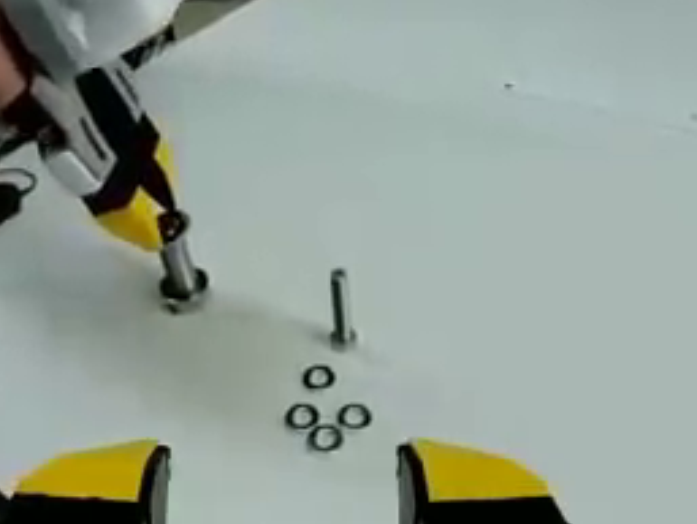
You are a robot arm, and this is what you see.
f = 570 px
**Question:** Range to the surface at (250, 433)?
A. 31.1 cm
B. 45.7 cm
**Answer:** A.

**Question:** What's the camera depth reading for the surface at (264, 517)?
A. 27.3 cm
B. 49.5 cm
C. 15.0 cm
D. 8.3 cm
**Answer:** A.

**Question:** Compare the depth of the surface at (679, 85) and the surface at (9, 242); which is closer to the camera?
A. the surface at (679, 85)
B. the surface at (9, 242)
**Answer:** B.

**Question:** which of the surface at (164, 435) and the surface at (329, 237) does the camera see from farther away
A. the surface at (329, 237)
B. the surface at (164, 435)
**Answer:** A.

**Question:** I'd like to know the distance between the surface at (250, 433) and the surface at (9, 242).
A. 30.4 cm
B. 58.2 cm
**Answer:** A.

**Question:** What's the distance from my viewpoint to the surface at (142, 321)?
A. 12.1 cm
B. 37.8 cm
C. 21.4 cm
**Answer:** B.

